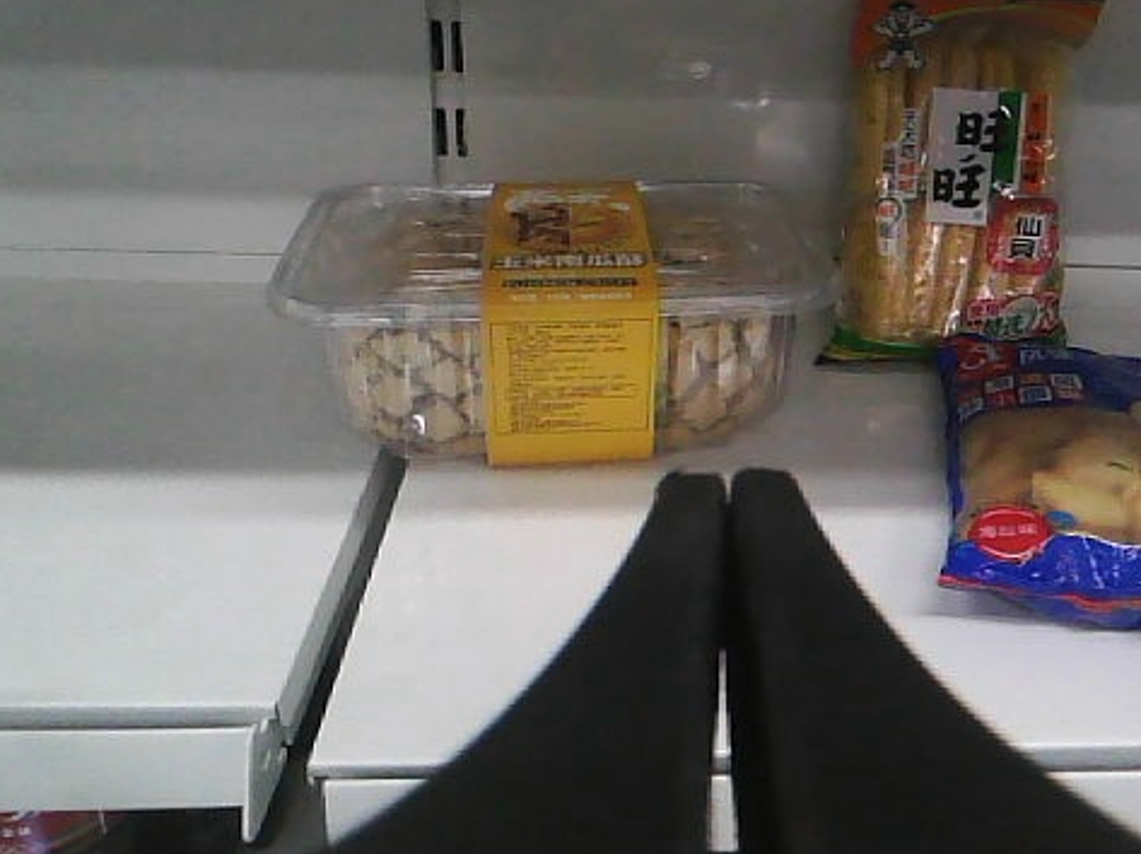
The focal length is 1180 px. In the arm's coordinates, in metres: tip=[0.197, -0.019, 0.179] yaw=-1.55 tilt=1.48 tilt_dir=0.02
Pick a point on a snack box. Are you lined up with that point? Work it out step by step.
Snack box: at (406, 360)
Going straight down, the gripper lands: below the picture
Offset right in the picture ≈ -0.125 m
Offset up in the picture ≈ 0.341 m
Picture right, in the arm's axes = (cos(yaw), sin(yaw)) = (cos(-1.55), sin(-1.55)) = (0.021, -1.000)
Picture up, in the arm's axes = (-sin(yaw), cos(yaw)) = (1.000, 0.021)
Move = offset right × picture right + offset up × picture up = -0.125 × (0.021, -1.000) + 0.341 × (1.000, 0.021) = (0.338, 0.132) m
New position = tip + move = (0.197, -0.019) + (0.338, 0.132) = (0.535, 0.113) m
Distance to move = √(0.338² + 0.132²) = 0.363 m
Lined up (within 0.02 m)? 0.363 ≥ 0.02, so no
